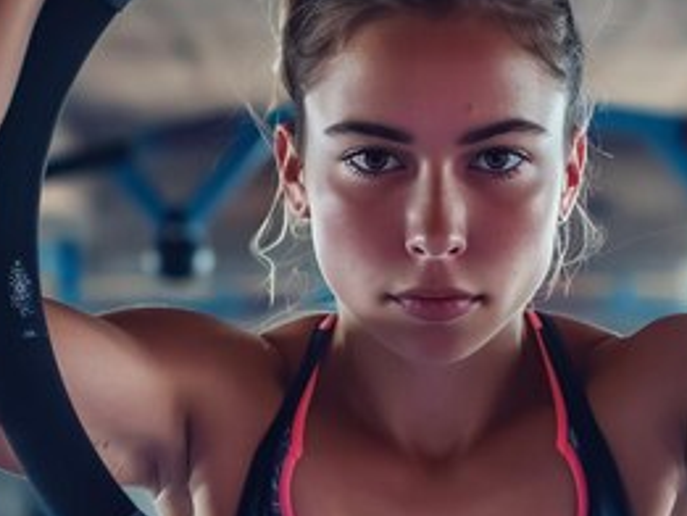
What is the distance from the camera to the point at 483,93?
1030 mm

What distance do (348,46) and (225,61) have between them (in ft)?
15.9

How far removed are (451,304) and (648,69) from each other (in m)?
5.15

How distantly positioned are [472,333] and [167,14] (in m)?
4.33

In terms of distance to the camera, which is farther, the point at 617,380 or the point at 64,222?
the point at 64,222

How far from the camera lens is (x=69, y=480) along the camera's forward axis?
3.22ft

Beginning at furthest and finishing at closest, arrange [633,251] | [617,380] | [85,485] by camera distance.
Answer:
[633,251]
[617,380]
[85,485]

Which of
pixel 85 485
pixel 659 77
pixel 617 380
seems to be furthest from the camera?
pixel 659 77

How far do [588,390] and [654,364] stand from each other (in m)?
0.06

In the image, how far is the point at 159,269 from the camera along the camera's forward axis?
12.5 ft

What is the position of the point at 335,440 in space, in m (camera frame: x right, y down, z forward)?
(-0.01, 0.14, 1.26)

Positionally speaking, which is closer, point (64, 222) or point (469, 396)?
point (469, 396)

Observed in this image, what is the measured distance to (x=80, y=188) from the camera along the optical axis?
7557 mm

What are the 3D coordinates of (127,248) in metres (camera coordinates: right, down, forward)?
(-1.01, -0.04, 7.66)

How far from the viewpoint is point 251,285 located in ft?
22.8

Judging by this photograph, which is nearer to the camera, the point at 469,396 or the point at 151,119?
the point at 469,396

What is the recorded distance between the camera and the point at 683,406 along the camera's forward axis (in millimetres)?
1218

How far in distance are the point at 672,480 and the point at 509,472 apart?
0.13 m

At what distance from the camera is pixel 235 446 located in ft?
4.07

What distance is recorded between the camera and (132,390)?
1.17m

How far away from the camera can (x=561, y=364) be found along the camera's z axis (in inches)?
50.0

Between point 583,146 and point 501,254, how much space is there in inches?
9.6

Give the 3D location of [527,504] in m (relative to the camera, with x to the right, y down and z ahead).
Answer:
(0.14, 0.19, 1.21)
